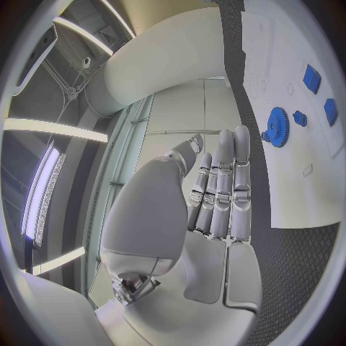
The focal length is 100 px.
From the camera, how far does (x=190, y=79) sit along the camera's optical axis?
110.1cm

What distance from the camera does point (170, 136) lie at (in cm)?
120.8

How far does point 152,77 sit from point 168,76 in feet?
0.772

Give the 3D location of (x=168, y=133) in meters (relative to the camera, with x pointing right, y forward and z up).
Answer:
(-0.083, 1.230, 0.413)

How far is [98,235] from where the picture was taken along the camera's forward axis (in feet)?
4.053

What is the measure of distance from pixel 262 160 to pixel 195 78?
1345 millimetres

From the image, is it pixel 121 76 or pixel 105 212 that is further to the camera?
pixel 105 212

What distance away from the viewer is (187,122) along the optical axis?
118.9cm

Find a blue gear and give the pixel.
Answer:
(277,128)

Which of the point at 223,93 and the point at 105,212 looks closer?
the point at 223,93

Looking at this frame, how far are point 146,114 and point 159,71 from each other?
111.4cm

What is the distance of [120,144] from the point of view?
6.061 ft

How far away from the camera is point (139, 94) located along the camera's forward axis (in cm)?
138.3

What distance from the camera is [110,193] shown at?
5.057ft

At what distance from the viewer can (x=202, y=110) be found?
1.176 meters

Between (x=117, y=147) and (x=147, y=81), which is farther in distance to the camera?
(x=117, y=147)

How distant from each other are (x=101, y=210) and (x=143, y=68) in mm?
1858

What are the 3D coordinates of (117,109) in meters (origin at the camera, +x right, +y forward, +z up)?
(-1.144, 1.601, 1.026)
